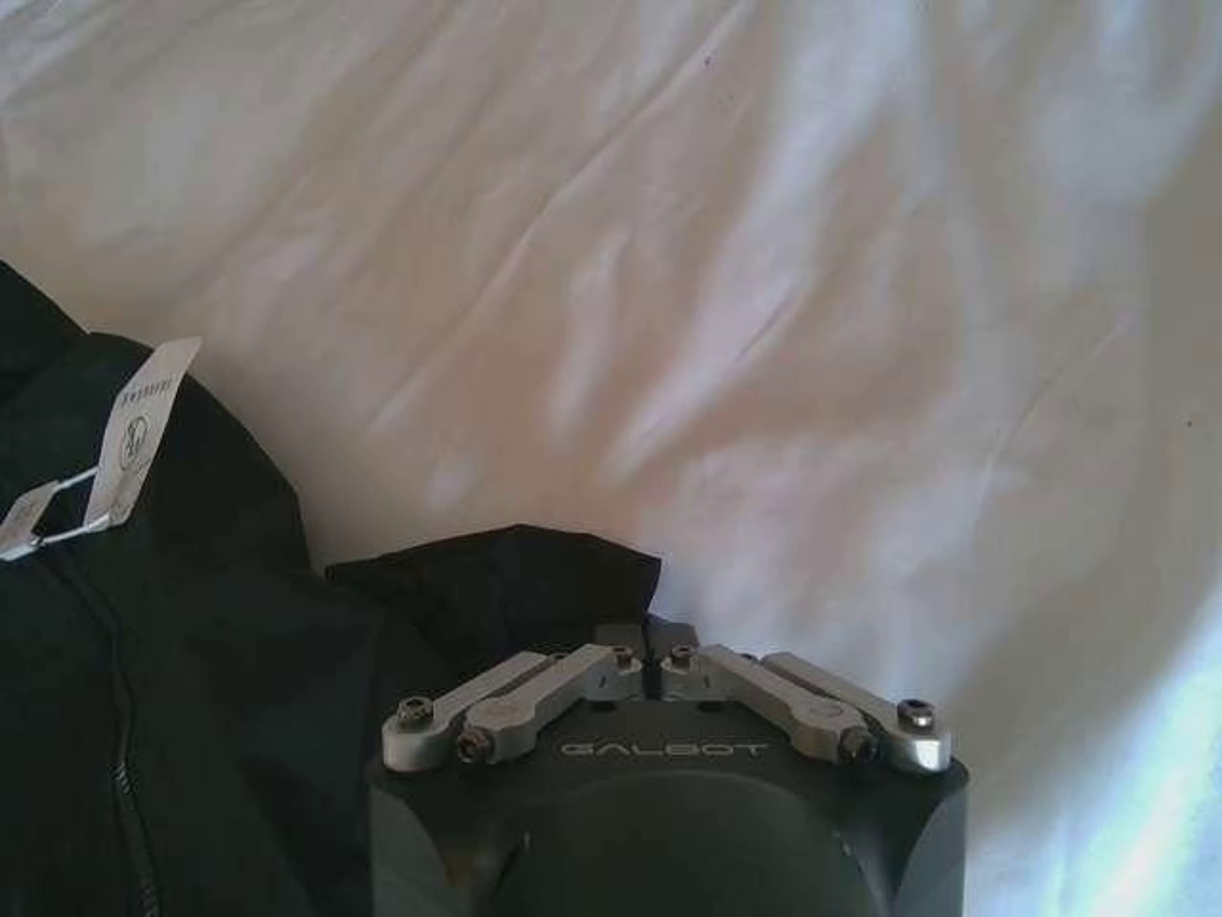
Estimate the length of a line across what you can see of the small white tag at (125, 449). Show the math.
Real size ≈ 8.7 cm
Edges: (94, 526), (170, 342)
Apparent size = √((170 - 94)² + (526 - 342)²) = 199 px
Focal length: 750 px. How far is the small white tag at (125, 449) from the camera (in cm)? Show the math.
Distance from the camera = focal length · real size / apparent size = 750 · 8.7 / 199 = 32.8 cm
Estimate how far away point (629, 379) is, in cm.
27.7
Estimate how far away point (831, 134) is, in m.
0.282
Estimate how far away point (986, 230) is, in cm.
24.1
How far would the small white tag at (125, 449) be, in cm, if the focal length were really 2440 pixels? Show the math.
Distance from the camera = focal length · real size / apparent size = 2440 · 8.7 / 199 = 106.7 cm
